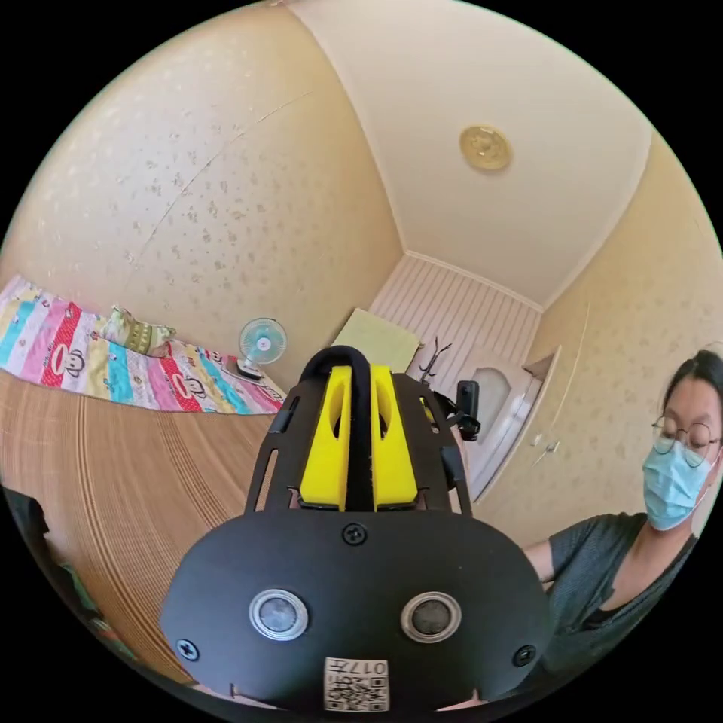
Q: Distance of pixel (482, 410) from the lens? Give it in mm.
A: The depth is 1960 mm.
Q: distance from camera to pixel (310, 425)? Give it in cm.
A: 8.3 cm or so.
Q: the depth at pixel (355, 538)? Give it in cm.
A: About 4.9 cm from the camera.
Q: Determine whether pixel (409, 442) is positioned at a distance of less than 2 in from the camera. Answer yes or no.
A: No
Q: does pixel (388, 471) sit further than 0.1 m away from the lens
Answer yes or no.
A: No
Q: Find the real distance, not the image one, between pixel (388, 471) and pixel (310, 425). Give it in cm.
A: Close to 3.6 cm.
